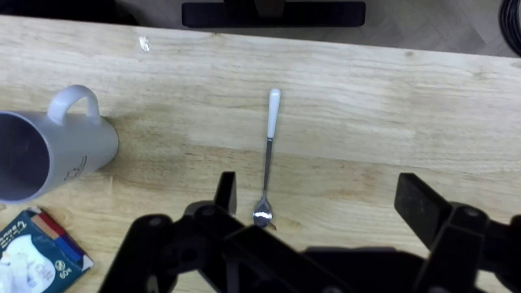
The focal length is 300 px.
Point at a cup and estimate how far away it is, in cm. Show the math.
Location: (58, 143)
Opposite edges: (38, 111), (63, 183)
Apparent size = sqrt((63 - 38)^2 + (183 - 111)^2) = 76 px
Physical size ≈ 7.1 cm
Distance from the camera = focal length * physical size / apparent size = 300 * 7.1 / 76 = 28.0 cm
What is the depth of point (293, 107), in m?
0.371
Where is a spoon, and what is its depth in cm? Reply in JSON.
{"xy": [263, 215], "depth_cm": 38.4}
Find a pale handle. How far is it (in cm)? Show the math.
Location: (275, 92)
Opposite edges: (270, 138), (276, 88)
Apparent size = sqrt((276 - 270)^2 + (138 - 88)^2) = 50 px
Physical size ≈ 6.1 cm
Distance from the camera = focal length * physical size / apparent size = 300 * 6.1 / 50 = 36.6 cm
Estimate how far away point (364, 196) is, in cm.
38.3
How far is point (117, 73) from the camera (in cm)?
37.7
